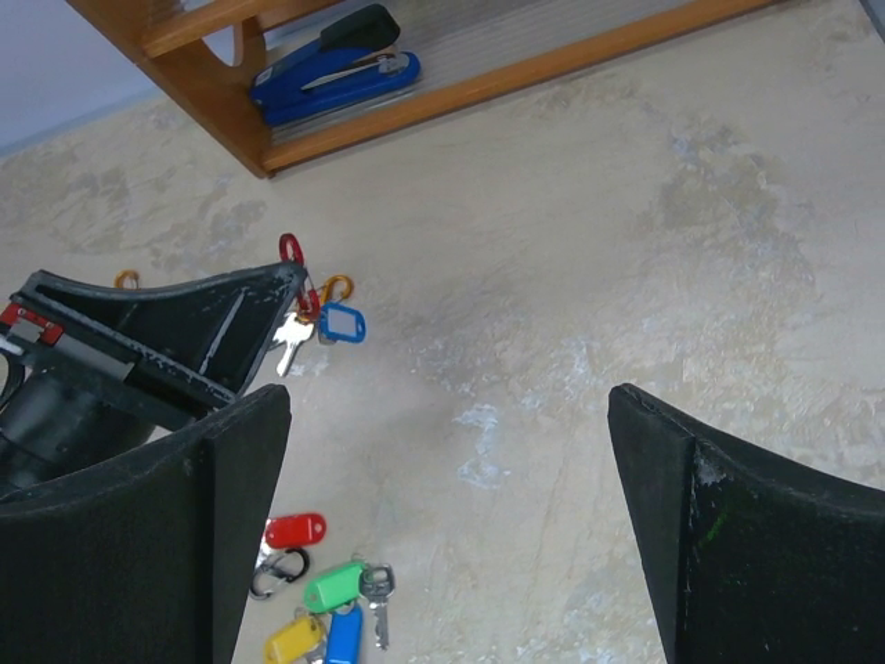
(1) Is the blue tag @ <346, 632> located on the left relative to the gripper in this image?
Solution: Yes.
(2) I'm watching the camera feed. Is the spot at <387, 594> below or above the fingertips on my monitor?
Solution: Below.
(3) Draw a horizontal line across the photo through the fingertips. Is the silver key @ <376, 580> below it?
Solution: Yes.
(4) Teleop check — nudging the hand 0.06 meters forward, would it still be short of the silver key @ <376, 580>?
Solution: No.
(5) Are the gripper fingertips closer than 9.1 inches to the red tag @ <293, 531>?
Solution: No.
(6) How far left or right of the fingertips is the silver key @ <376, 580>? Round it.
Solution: Left by 5 centimeters.
